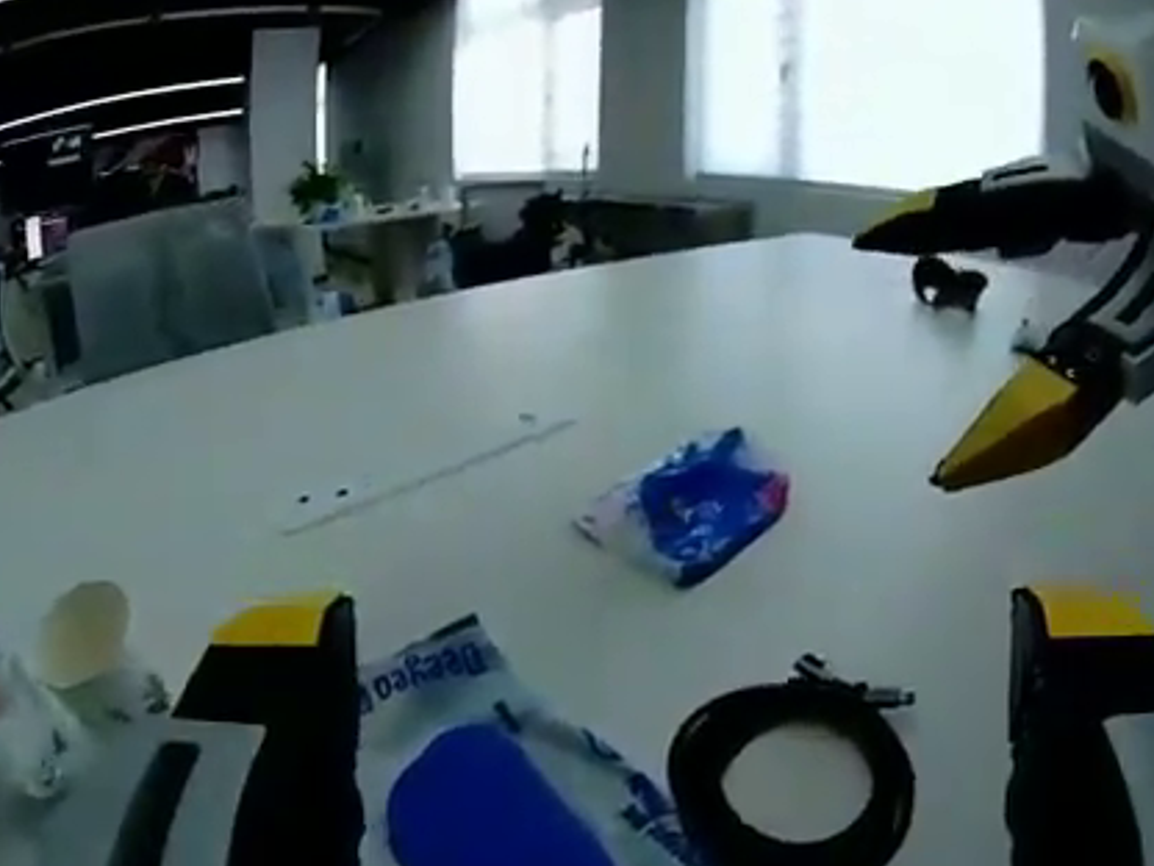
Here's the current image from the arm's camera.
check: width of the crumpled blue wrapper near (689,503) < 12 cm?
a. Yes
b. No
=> a
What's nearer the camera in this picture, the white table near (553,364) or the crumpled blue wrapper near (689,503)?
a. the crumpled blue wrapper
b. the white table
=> a
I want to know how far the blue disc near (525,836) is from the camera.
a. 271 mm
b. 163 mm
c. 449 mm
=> b
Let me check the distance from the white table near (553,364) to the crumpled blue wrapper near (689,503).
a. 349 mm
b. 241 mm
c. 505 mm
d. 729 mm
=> a
